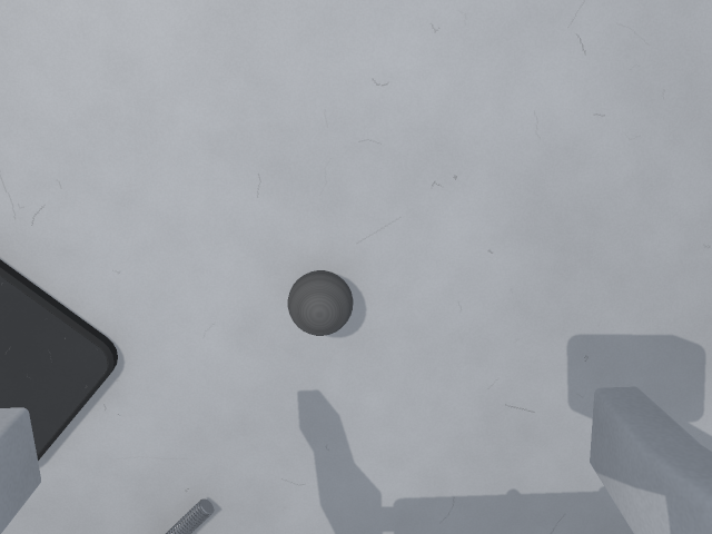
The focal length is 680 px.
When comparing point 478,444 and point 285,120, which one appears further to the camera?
point 478,444

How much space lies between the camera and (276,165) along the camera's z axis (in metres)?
0.258

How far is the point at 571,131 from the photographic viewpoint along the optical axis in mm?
256

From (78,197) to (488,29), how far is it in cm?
16.7

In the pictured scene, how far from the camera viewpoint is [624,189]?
0.861 ft

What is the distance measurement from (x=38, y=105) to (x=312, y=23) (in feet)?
0.346

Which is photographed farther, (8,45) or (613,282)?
(613,282)

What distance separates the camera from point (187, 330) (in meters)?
0.276

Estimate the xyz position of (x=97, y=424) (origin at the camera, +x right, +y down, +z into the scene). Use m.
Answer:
(-0.110, 0.067, 0.287)

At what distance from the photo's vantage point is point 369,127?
0.254 meters

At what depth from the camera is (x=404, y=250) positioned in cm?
26.8

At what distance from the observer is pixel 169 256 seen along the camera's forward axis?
0.267m

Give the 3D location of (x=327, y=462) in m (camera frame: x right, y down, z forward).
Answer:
(-0.012, 0.085, 0.294)

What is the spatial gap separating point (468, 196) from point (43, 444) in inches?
7.92

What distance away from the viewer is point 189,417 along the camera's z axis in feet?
0.942
